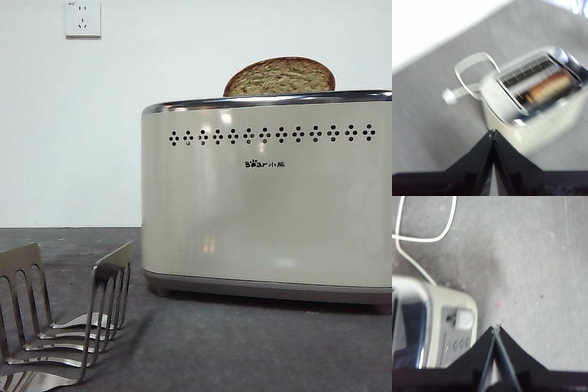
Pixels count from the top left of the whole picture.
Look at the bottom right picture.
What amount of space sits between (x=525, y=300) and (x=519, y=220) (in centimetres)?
16.6

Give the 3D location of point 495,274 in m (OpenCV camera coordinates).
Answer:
(0.011, -0.041, 0.421)

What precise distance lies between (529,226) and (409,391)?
0.403 m

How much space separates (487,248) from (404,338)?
0.254 m

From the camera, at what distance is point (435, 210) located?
0.486m

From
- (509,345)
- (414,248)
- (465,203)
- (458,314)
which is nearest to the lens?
(509,345)

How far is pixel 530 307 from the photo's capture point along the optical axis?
1.284 feet

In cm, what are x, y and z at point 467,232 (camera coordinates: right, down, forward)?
(-4.9, -13.9, 45.2)

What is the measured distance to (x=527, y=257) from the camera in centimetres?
40.3

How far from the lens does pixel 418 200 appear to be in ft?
1.657

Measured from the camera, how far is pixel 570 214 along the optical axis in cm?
38.5

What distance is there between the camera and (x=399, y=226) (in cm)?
51.3

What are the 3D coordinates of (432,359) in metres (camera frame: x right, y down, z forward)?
(-0.073, 0.085, 0.265)

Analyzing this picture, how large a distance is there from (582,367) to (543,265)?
199mm

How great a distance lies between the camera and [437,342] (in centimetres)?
27.1

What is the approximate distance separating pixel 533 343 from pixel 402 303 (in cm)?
24.2

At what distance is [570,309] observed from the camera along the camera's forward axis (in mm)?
368

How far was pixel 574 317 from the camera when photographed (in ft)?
1.194

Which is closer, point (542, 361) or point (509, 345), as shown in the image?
point (509, 345)

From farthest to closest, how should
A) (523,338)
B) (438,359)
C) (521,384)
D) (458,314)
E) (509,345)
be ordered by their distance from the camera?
(523,338) → (458,314) → (438,359) → (509,345) → (521,384)

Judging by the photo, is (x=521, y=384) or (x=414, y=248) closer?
(x=521, y=384)

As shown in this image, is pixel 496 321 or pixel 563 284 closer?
pixel 563 284

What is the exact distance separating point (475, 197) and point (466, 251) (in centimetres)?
12.6
